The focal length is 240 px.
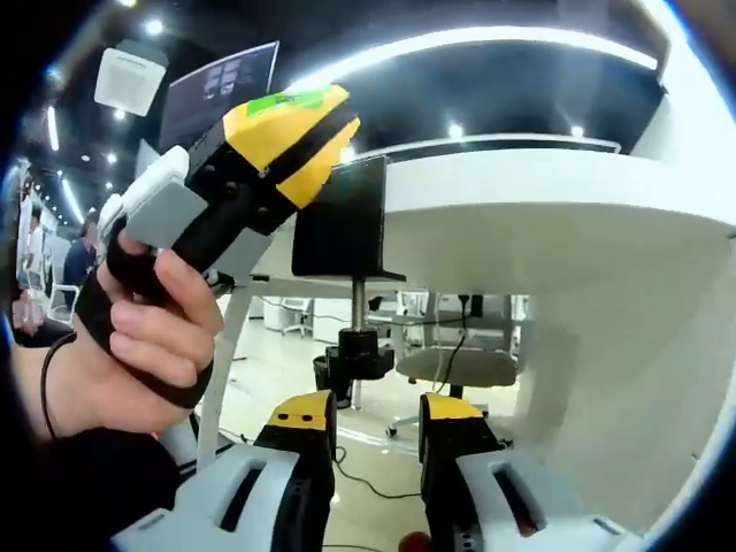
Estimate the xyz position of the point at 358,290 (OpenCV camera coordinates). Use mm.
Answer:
(-10, 7, 119)

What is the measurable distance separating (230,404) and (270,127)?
5.159 ft

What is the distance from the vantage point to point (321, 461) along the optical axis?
5.6cm

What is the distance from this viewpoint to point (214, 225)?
0.082 metres

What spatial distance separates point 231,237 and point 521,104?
10.802 ft

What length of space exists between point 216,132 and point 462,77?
2.925 metres

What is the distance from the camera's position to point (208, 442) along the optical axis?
467mm

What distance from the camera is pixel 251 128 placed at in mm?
60

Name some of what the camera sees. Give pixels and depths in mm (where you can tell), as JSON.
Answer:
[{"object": "black clamp fixture", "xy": [337, 219], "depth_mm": 101}, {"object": "white desk", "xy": [552, 213]}, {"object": "black knob", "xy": [359, 354], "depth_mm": 111}]

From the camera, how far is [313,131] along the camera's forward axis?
0.252ft

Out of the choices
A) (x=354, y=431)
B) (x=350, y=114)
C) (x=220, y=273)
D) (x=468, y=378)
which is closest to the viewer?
(x=350, y=114)

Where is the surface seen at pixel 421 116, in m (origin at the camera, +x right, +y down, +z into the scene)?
(0.545, -2.045, 2.589)

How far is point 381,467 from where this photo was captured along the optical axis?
29.75 inches

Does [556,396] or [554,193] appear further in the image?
[556,396]

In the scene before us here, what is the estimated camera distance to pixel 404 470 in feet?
2.389

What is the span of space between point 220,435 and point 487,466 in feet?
3.738

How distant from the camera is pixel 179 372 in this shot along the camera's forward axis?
0.257 feet

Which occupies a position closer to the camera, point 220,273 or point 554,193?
point 554,193
